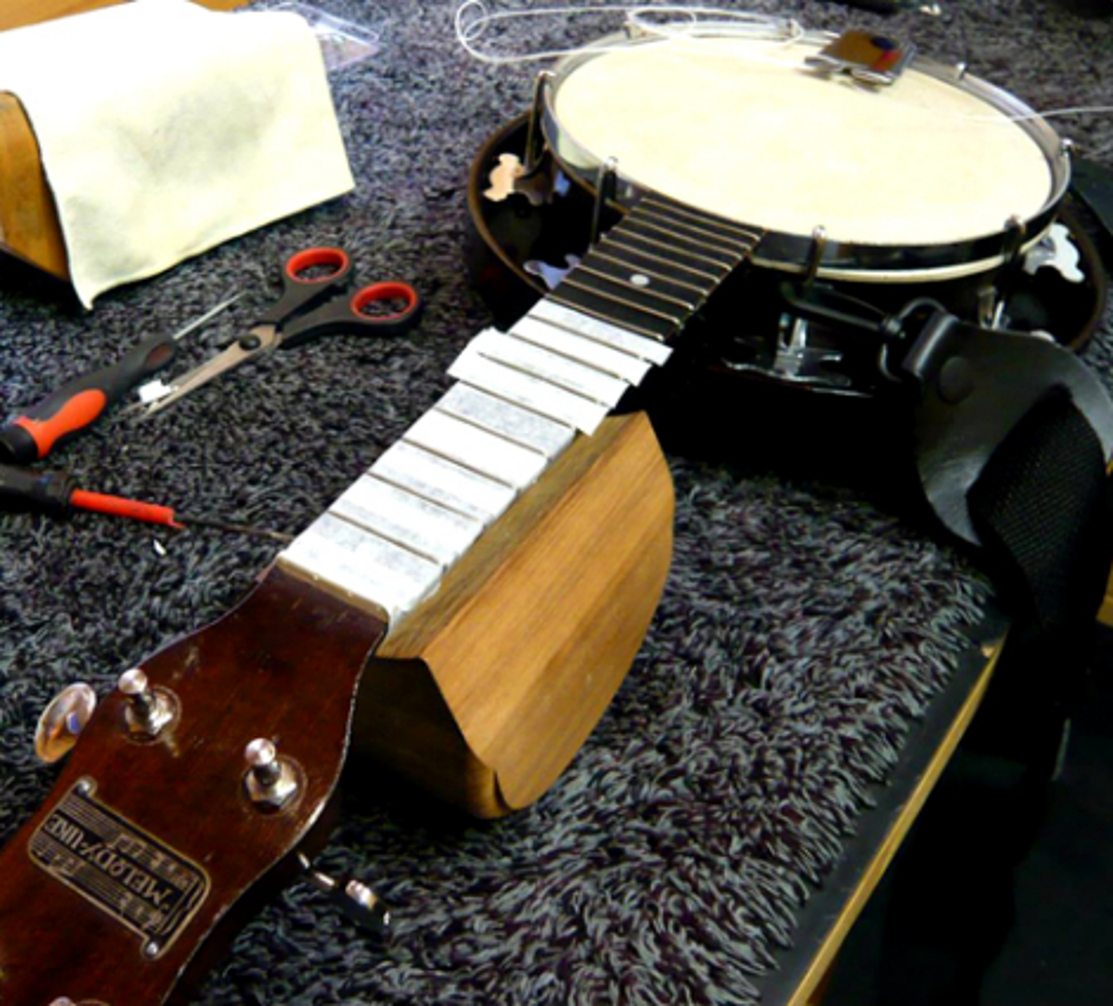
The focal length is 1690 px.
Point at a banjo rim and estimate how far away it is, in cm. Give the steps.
Position in the image: (837, 249)
Opposite edges: (543, 131), (1050, 226)
Size in pixels = sqrt((1050 - 543)^2 + (226 - 131)^2) = 516 px
Actual size: about 23.4 cm
Distance from the camera = focal length * actual size / size in pixels = 1690 * 23.4 / 516 = 76.6 cm
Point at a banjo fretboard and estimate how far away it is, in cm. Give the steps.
Position in the image: (517, 405)
Opposite edges: (332, 585), (721, 221)
Size in pixels = sqrt((721 - 332)^2 + (585 - 221)^2) = 533 px
Actual size: about 20.9 cm
Distance from the camera = focal length * actual size / size in pixels = 1690 * 20.9 / 533 = 66.3 cm
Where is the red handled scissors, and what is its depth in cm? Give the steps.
Position in the image: (306, 318)
Opposite edges: (143, 405), (408, 285)
Size in pixels = sqrt((408 - 143)^2 + (405 - 285)^2) = 291 px
Actual size: about 15.4 cm
Distance from the camera = focal length * actual size / size in pixels = 1690 * 15.4 / 291 = 89.4 cm
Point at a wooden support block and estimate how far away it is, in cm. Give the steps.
Position in the image: (529, 628)
Opposite edges: (420, 784), (657, 443)
Size in pixels = sqrt((657 - 420)^2 + (784 - 443)^2) = 415 px
Actual size: about 15.6 cm
Distance from the camera = focal length * actual size / size in pixels = 1690 * 15.6 / 415 = 63.5 cm
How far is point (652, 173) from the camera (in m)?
0.806
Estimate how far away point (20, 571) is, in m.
0.749
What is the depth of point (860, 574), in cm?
77.5
